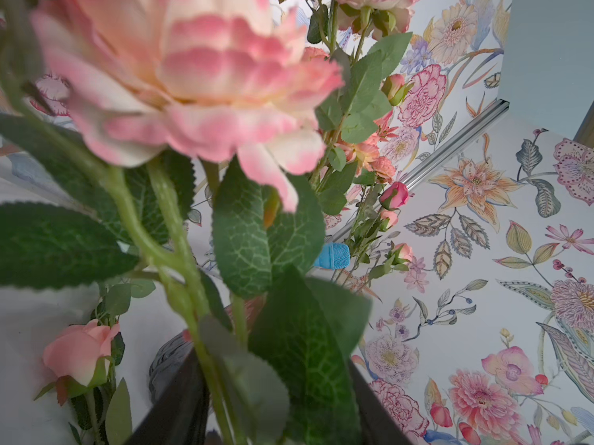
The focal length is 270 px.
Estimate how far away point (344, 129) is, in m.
0.271
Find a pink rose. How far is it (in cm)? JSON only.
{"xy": [72, 353], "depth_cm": 23.2}
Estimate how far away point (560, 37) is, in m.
0.612
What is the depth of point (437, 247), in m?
0.754
